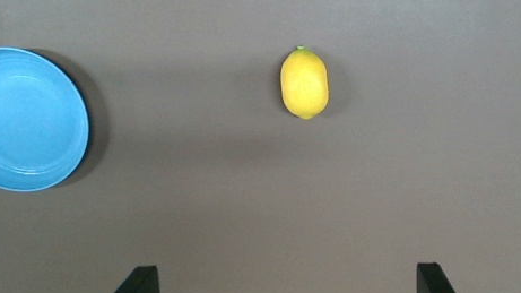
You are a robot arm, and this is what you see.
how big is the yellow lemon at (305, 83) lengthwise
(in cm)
around 9.0 centimeters

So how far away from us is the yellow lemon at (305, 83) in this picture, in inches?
21.1 inches.

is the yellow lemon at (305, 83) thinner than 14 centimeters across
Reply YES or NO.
YES

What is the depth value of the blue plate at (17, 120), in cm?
About 59.6 centimeters from the camera.

